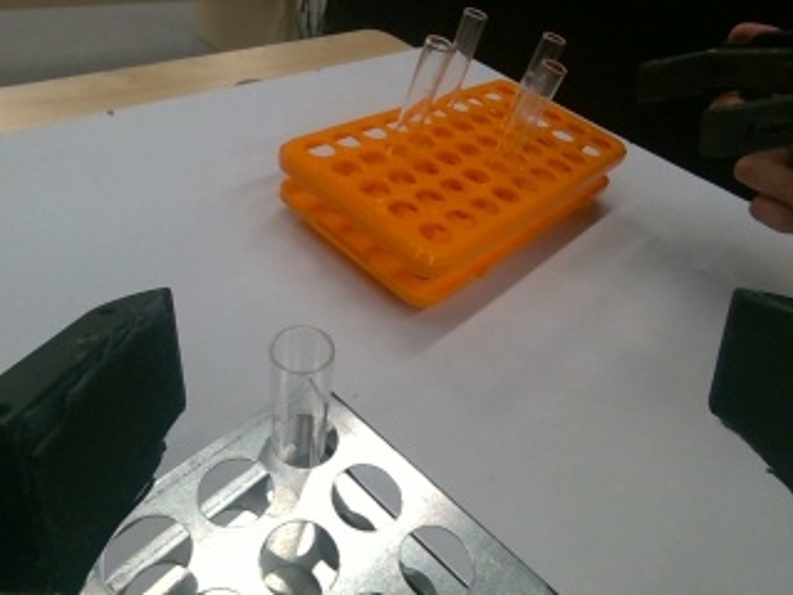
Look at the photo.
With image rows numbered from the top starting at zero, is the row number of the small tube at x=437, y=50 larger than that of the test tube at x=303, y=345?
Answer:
No.
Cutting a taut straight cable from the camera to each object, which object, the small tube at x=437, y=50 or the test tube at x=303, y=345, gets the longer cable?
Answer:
The small tube.
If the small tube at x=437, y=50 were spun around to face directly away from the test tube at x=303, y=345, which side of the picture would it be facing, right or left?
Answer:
Right.
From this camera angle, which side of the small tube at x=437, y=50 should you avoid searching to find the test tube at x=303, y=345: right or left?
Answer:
Right.
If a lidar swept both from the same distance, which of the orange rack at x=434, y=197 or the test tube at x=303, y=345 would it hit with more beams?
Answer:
The orange rack.
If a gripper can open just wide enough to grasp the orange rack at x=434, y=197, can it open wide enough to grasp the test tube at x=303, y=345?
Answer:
Yes.
